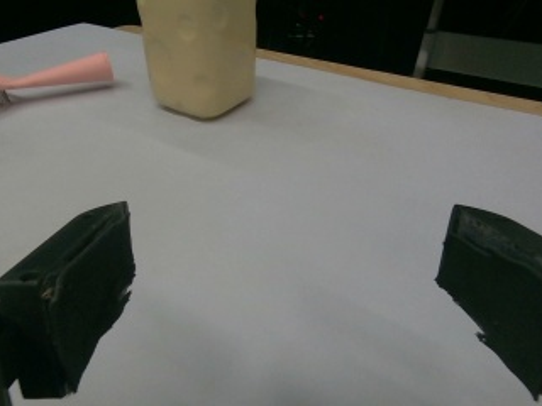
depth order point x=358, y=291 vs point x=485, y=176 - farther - point x=485, y=176
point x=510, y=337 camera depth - 0.074 m
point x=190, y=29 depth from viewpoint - 0.282 m
